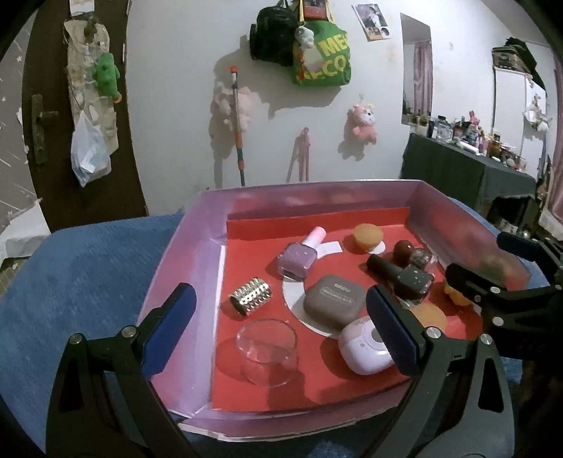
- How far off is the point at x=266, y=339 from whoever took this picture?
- 13.8 centimetres.
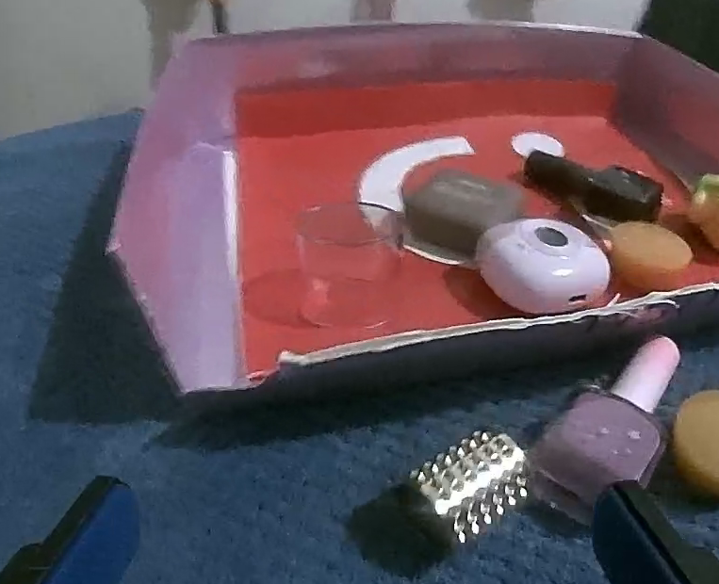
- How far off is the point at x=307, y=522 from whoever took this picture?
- 15.4 centimetres.
